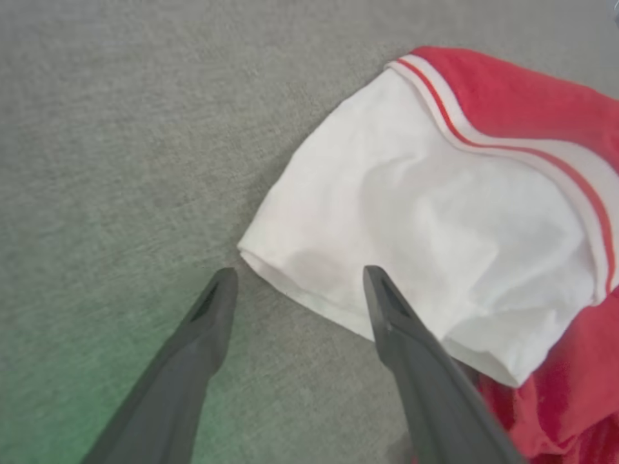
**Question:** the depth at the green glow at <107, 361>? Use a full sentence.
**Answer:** The green glow at <107, 361> appears at a camera distance of 0.103m.

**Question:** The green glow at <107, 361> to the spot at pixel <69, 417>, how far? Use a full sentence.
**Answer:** The actual distance between the green glow at <107, 361> and the spot at pixel <69, 417> is close to 0.019m.

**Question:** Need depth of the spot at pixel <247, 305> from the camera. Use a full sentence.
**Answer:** In this image, the depth of the spot at pixel <247, 305> is roughly 0.124m.

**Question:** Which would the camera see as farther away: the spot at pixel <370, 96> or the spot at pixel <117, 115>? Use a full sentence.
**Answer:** Given the spot at pixel <370, 96> and the spot at pixel <117, 115>, the farther one from the lens is the spot at pixel <370, 96>.

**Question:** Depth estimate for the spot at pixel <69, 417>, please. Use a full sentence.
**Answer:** The distance between the lens and the spot at pixel <69, 417> is 0.096m.

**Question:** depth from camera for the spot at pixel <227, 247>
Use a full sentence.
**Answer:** The spot at pixel <227, 247> is at a depth of 0.126m.

